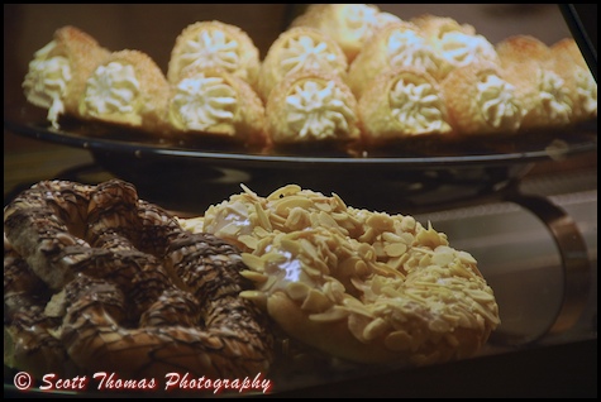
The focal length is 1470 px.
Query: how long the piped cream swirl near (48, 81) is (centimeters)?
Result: approximately 4.5 cm
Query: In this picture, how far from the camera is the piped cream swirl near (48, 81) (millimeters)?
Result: approximately 813 mm
